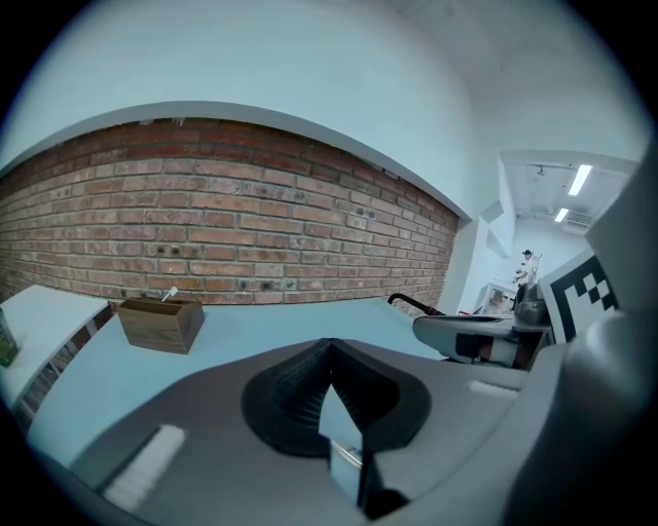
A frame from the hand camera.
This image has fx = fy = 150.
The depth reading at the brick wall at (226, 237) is 48cm.
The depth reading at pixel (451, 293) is 118cm.
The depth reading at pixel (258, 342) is 39cm.
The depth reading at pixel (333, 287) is 71cm.
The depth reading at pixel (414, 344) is 47cm.
